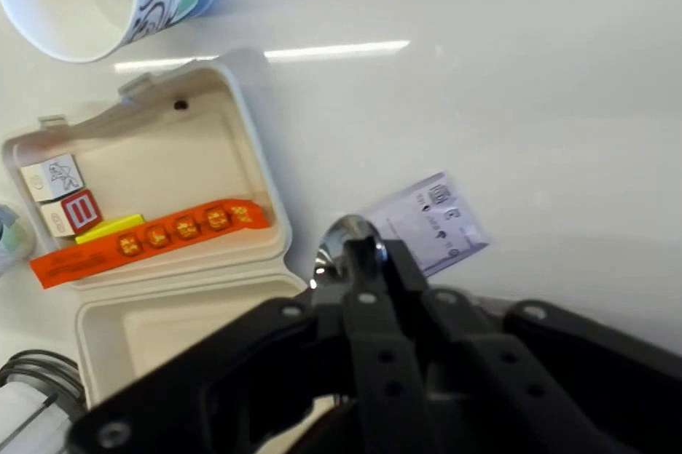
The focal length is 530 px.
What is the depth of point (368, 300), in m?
0.127
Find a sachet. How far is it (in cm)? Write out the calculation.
Position in the image: (432, 223)
Edge pixels: (403, 190), (445, 268)
Span in pixels = √((445 − 403)² + (268 − 190)²) = 89 px
True span ≈ 6.2 cm
Distance = focal length × true span / span in pixels = 530 × 6.2 / 89 = 36.9 cm
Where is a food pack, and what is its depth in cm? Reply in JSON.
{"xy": [186, 228], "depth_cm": 41.5}
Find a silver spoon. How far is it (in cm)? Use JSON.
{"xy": [331, 252], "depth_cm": 17.6}
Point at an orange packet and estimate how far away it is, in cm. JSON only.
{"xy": [156, 239], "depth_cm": 42.7}
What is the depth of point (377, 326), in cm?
11.2
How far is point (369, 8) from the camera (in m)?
0.322
